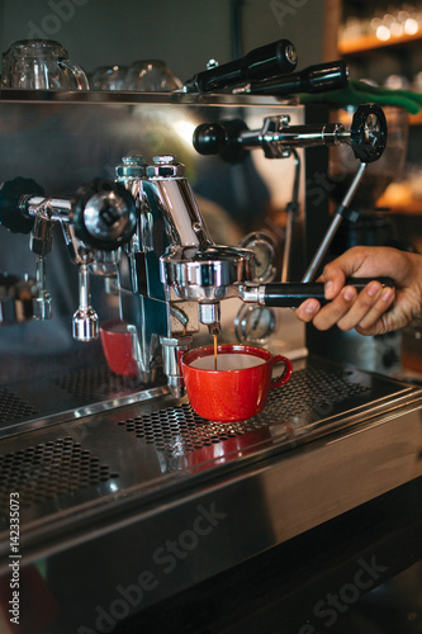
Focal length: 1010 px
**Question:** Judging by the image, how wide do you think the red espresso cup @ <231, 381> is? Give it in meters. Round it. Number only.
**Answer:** 0.07

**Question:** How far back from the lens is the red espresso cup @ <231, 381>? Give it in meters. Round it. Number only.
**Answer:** 0.94

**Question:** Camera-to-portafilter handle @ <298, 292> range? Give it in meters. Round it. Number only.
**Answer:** 0.98

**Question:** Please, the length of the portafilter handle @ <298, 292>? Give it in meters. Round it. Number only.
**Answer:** 0.14

